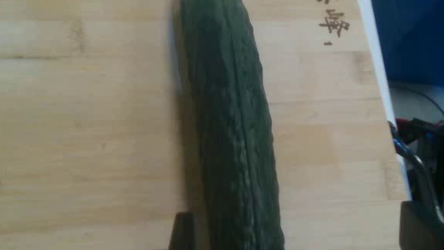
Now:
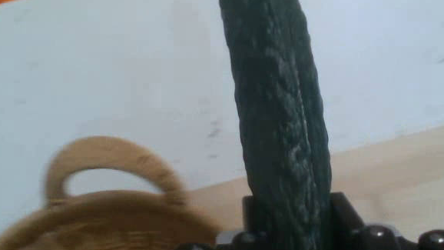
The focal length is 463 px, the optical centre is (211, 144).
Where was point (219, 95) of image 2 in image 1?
out of view
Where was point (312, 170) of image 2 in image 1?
moved
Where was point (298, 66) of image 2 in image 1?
moved
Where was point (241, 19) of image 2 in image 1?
moved
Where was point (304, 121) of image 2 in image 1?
moved
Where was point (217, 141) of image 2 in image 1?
out of view
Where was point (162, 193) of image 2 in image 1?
out of view
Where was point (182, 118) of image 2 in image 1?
out of view
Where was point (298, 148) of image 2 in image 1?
moved
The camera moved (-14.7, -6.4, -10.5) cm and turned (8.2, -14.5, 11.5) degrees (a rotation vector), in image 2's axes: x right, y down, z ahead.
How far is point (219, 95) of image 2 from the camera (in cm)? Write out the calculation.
Same point in image 1: out of view, so can't triangulate
Estimated depth ~ 48.0 cm
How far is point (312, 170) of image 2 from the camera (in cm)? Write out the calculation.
Same point in image 1: it moved, so can't triangulate
Estimated depth ~ 16.3 cm
